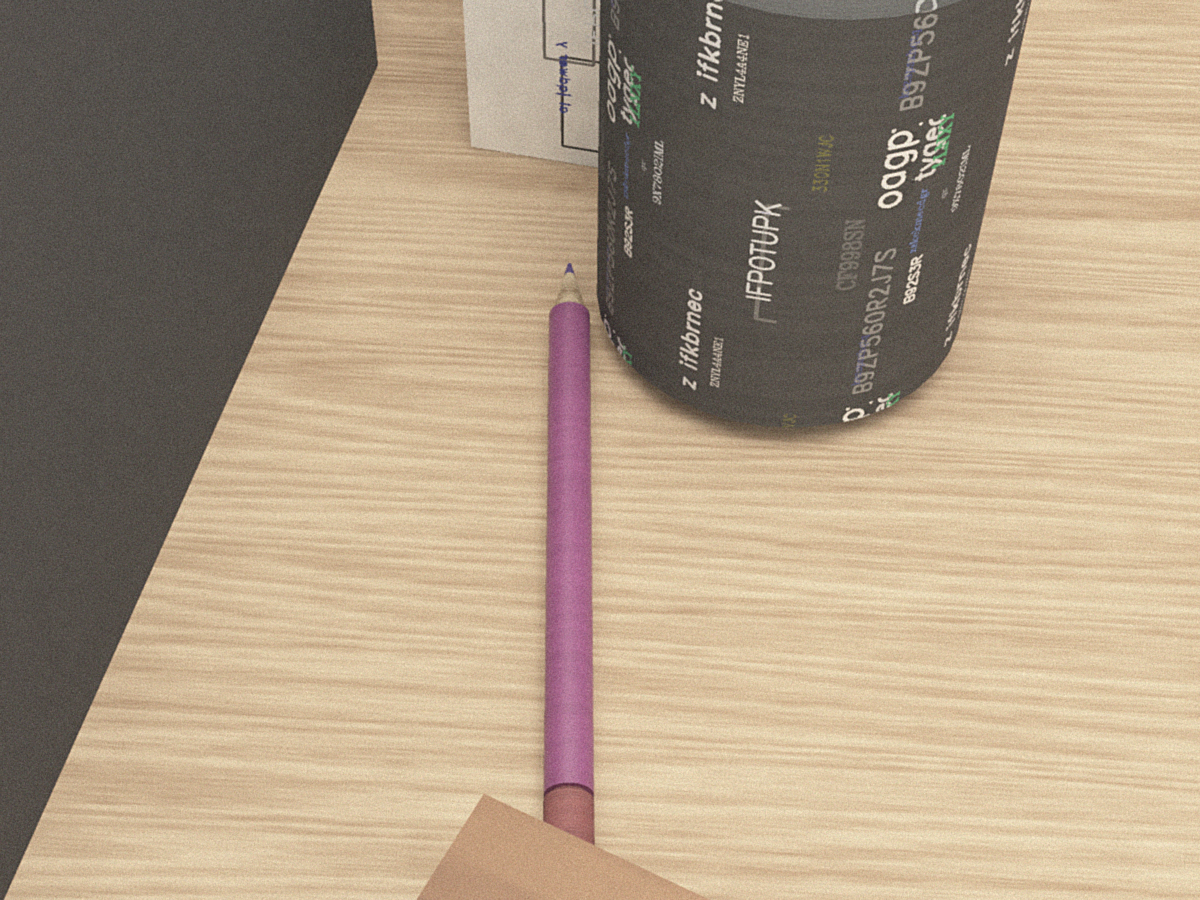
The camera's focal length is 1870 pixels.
1. Range to the pen near x=569, y=571? A rough figure will do. Reply in plain English.
Around 12 inches.
2. Range to the spot at x=255, y=319? A rough figure will do. Reply in plain English.
Around 14 inches.
3. Range to the spot at x=85, y=812? A rough figure will do. Reply in plain English.
Around 11 inches.
4. Range to the spot at x=268, y=546? A rough figure will do. Reply in plain English.
Around 13 inches.
